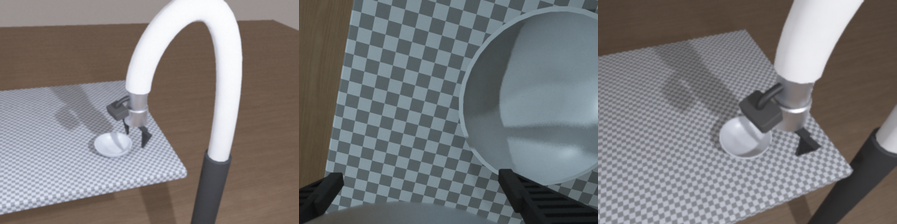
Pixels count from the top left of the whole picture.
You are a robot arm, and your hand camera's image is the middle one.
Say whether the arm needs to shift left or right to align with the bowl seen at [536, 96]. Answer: right
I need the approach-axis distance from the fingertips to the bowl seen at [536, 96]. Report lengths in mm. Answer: 81
